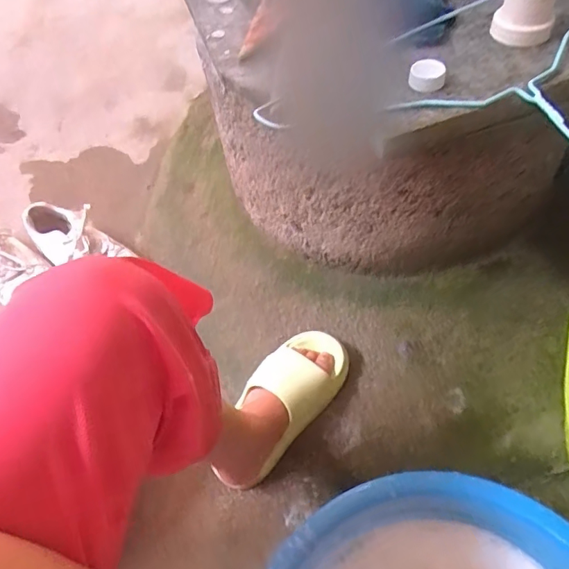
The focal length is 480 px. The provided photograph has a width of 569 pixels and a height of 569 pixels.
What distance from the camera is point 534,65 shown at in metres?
0.486

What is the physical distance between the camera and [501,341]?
70.9 centimetres

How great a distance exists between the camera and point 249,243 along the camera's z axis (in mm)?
866

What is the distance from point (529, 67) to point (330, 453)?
0.526 meters

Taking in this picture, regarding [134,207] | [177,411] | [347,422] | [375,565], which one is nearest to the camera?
[177,411]

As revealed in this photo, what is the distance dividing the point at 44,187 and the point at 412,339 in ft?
3.020

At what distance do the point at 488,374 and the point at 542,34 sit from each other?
17.06 inches

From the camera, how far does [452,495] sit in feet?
1.669

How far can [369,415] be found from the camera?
671mm

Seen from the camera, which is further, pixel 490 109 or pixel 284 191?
pixel 284 191

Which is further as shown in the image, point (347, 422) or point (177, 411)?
point (347, 422)

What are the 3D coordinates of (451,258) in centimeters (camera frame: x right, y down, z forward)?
(26.6, -4.1, 77.0)

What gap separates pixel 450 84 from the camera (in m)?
0.475

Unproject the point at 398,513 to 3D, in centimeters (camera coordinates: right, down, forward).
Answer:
(12.3, 24.7, 52.1)

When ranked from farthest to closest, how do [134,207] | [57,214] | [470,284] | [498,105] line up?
[134,207] > [57,214] > [470,284] > [498,105]

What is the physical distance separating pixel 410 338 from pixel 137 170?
2.362ft

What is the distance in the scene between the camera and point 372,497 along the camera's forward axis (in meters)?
0.511

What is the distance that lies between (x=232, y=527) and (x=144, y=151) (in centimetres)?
87.1

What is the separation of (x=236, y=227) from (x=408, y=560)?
0.591 metres

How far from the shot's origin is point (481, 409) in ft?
2.226

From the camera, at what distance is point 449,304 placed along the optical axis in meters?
0.744

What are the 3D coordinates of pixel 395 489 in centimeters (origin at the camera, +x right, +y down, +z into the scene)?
(11.7, 21.6, 50.9)
